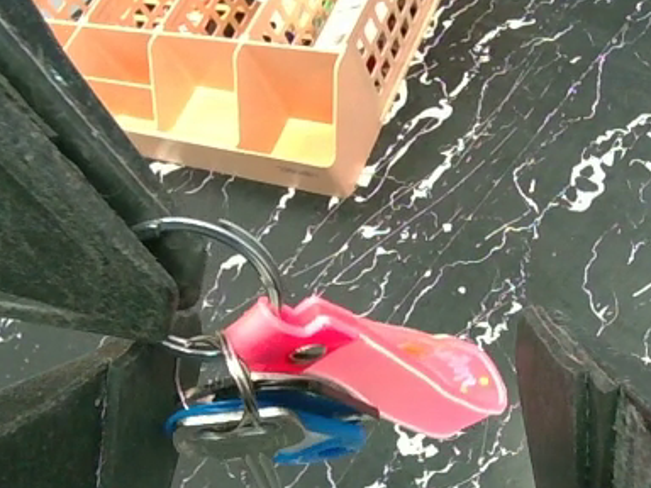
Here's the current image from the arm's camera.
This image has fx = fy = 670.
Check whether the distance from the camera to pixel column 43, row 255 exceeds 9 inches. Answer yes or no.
No
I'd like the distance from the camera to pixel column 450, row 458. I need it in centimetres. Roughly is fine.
38 centimetres
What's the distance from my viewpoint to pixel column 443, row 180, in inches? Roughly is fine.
19 inches
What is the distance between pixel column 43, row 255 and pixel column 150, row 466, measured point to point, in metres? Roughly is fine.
0.04 metres
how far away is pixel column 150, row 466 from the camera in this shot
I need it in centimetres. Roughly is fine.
12 centimetres
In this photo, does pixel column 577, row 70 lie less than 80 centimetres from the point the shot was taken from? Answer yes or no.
Yes
